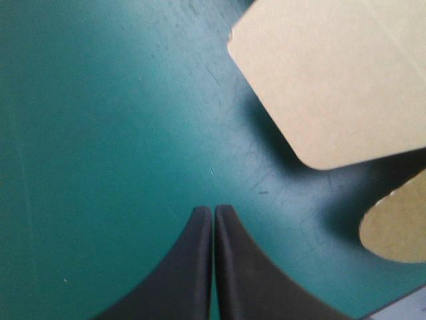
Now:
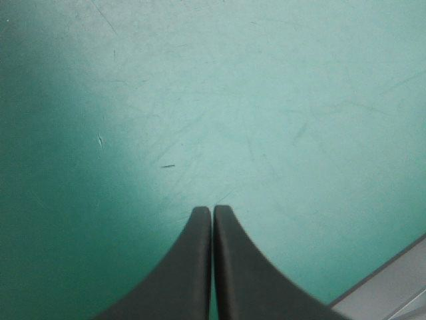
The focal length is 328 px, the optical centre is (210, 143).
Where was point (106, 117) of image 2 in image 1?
[216, 154]
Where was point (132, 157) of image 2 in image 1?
[236, 185]
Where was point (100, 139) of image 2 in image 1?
[212, 171]
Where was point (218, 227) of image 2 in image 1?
on the gripper
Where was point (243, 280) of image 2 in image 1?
on the gripper
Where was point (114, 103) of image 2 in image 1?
[221, 142]
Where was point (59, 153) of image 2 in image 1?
[185, 180]
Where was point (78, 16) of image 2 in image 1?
[190, 72]
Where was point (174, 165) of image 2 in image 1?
[267, 192]
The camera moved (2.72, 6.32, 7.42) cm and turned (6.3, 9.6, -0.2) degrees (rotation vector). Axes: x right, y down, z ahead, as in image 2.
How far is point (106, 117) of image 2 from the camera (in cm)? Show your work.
Match in image 1: (216, 154)
Lens distortion: small
Corrected for the turn = (216, 154) rotated by (-6.3, -9.6, 0.2) degrees = (160, 191)
Parallax in y = 191 − 117 = 74 px
Pixels from centre = 191 − 143 = 48 px
Depth = (focal length × move down − pixels from centre × move ahead) ÷ parallax = (328 × 6.32 − 48 × 7.42) ÷ 74 = (2072.96 − 356.16) ÷ 74 = 1716.8 ÷ 74 = 23.2 cm
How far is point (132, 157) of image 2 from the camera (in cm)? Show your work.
Match in image 1: (236, 185)
Lens distortion: small
Corrected for the turn = (236, 185) rotated by (-6.3, -9.6, 0.2) degrees = (181, 222)
Parallax in y = 222 − 157 = 65 px
Pixels from centre = 222 − 143 = 79 px
Depth = (focal length × move down − pixels from centre × move ahead) ÷ parallax = (328 × 6.32 − 79 × 7.42) ÷ 65 = (2072.96 − 586.18) ÷ 65 = 1486.78 ÷ 65 = 22.9 cm
